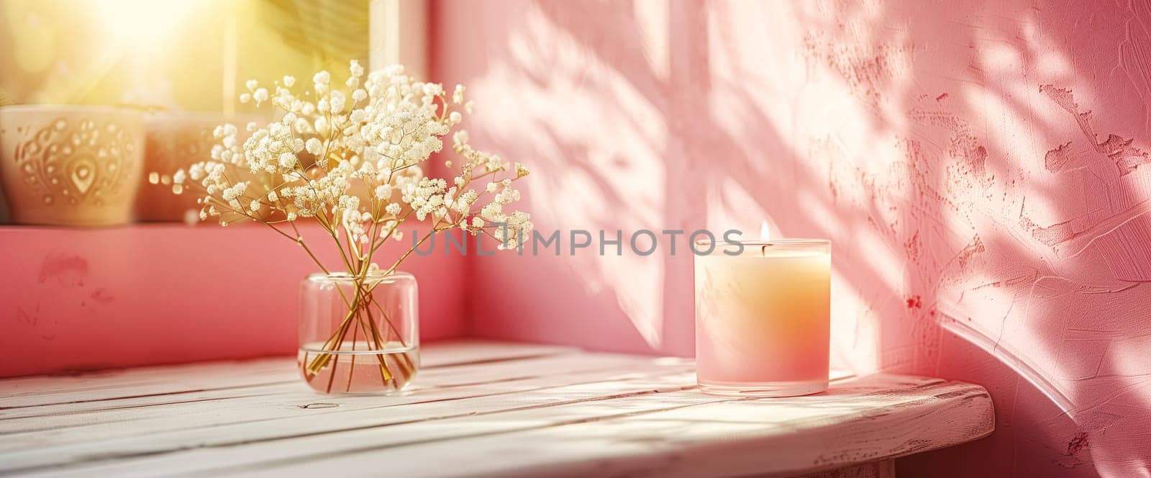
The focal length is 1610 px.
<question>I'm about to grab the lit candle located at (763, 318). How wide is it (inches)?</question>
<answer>3.2 in</answer>
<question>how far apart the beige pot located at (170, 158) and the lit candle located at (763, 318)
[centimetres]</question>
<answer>49.1 cm</answer>
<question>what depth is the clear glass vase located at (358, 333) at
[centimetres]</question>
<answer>102.4 cm</answer>
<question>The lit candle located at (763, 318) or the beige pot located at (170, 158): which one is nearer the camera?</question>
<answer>the lit candle</answer>
